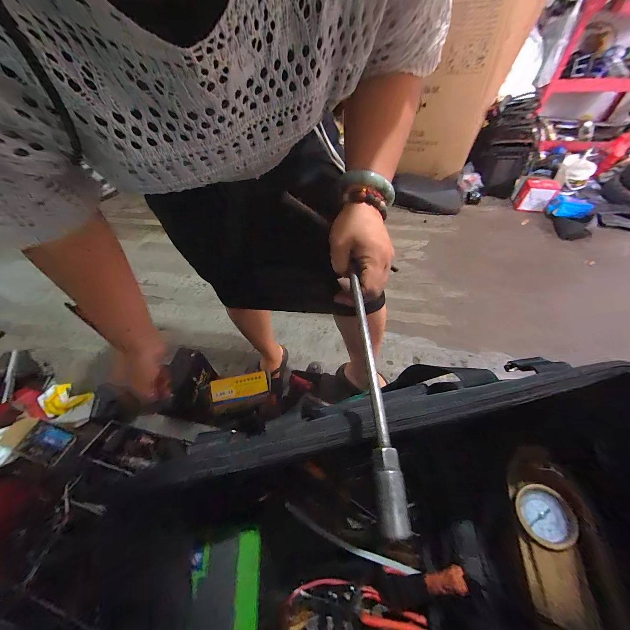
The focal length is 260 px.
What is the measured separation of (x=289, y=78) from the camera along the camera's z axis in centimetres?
21.5

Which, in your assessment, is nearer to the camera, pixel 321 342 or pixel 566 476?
pixel 566 476

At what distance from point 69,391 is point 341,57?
1.246 metres

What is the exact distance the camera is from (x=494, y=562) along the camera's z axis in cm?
30.0

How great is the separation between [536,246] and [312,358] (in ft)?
4.231

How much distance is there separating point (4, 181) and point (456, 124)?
182.8 centimetres

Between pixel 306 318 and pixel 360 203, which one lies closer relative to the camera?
pixel 360 203

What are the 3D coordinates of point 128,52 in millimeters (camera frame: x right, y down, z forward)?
(-111, -156, 157)

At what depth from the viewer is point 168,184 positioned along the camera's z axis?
25.5 centimetres

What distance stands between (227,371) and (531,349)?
1216mm

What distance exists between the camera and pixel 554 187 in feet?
4.842

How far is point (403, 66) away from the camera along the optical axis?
0.933ft

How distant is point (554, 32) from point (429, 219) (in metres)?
1.251

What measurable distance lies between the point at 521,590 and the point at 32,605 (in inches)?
34.10

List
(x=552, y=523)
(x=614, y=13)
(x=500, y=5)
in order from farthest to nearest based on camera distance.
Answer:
(x=614, y=13) → (x=500, y=5) → (x=552, y=523)

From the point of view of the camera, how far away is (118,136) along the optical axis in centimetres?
19.0

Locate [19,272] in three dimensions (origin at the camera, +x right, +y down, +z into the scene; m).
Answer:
(-1.348, -0.194, 1.208)

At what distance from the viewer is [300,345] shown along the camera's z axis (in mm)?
1030

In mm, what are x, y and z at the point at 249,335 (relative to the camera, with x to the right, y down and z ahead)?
(-192, 60, 779)

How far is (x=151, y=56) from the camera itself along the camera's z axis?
15.8cm

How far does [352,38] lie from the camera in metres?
0.210

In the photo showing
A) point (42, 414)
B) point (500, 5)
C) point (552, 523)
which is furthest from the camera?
point (500, 5)

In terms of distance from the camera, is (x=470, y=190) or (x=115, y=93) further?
(x=470, y=190)
